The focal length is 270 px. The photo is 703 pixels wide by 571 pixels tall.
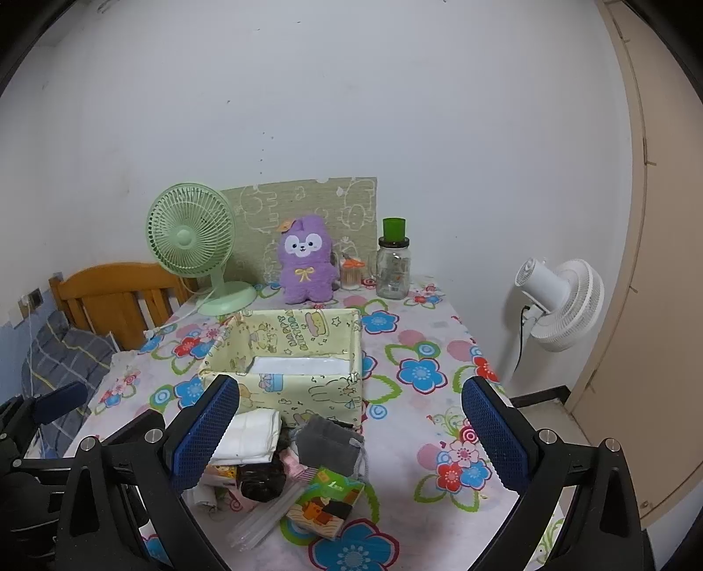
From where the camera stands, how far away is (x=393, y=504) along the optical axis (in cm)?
22.3

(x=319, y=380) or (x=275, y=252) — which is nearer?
(x=319, y=380)

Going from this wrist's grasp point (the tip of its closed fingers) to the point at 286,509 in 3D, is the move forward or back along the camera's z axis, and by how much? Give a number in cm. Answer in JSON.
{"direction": "forward", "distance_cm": 6.4}

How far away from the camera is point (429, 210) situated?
677mm

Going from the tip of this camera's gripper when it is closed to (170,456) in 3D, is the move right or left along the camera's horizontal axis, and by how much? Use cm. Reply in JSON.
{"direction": "left", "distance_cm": 5.3}

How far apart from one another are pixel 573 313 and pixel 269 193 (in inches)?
33.76

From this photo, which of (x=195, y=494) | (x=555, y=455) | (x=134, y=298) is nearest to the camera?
(x=555, y=455)

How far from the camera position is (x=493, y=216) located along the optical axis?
679mm

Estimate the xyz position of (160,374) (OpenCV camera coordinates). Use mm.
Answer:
(-355, 138, 403)

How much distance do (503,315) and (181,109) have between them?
1.21 meters

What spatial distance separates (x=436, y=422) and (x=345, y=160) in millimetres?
610

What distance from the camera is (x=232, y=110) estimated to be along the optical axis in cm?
53.6

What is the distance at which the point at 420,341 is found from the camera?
0.48 meters

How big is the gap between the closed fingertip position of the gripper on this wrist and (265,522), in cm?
19.5

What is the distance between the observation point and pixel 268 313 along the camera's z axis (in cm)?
40.8

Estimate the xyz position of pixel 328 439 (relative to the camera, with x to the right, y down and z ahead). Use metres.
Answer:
(-0.022, 0.149, 0.264)

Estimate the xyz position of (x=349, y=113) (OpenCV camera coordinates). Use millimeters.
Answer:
(1, -470, 560)

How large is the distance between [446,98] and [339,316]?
0.63 m

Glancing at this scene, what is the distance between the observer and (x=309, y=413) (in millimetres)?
300

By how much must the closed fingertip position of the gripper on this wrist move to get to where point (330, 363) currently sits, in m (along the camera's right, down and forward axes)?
(-0.032, 0.064, 0.295)

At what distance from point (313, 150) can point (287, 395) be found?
583 mm

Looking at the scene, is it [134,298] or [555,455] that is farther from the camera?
[134,298]

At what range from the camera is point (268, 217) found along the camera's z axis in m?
0.68

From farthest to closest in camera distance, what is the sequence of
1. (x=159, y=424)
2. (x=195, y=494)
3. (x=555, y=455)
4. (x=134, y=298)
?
(x=134, y=298), (x=195, y=494), (x=159, y=424), (x=555, y=455)

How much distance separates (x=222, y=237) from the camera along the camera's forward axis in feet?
1.67

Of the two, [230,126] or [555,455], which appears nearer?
[555,455]

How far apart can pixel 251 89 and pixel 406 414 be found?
79.8 centimetres
